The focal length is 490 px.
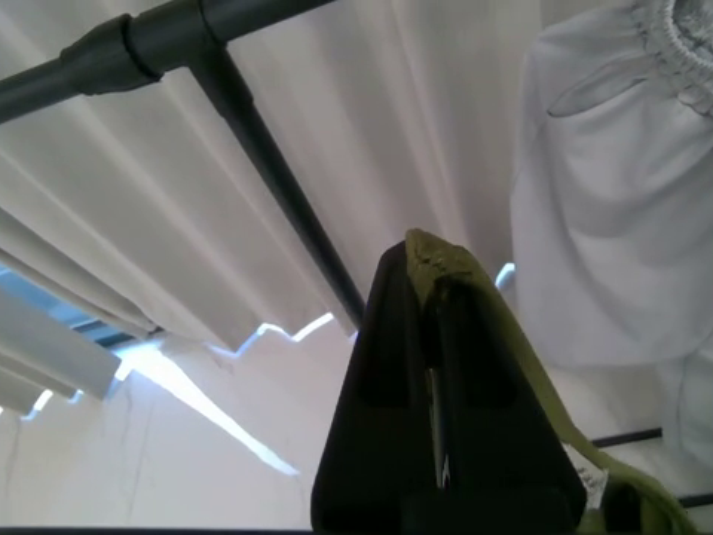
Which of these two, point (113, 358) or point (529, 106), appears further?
point (113, 358)

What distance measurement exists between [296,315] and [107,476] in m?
0.726

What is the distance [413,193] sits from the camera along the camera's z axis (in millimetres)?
1177

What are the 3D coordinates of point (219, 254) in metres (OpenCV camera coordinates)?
(-0.358, -0.032, 1.284)

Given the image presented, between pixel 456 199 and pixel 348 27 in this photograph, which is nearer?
pixel 348 27

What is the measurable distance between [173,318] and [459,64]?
1084 mm

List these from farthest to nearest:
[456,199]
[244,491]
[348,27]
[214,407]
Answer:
[214,407] > [244,491] > [456,199] > [348,27]

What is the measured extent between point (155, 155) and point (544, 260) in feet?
2.666

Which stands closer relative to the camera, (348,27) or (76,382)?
(348,27)

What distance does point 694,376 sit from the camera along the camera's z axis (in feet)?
2.026

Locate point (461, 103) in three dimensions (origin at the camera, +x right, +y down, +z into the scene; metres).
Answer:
(0.206, -0.321, 0.938)

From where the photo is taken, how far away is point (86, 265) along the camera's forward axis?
132.8 centimetres

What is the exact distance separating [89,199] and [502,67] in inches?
36.37

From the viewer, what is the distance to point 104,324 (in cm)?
165.9

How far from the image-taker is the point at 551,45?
41.9 centimetres

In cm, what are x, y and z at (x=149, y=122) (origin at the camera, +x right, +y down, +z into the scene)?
(-41.2, -28.9, 98.0)

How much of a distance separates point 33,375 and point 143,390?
1.113 feet

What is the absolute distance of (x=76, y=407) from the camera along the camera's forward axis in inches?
64.44

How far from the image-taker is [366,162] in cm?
110.0

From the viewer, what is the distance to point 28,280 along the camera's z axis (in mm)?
1328

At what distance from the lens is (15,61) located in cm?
86.2

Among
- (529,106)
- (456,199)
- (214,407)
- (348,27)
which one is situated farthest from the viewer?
(214,407)

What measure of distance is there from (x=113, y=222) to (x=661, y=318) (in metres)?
1.115
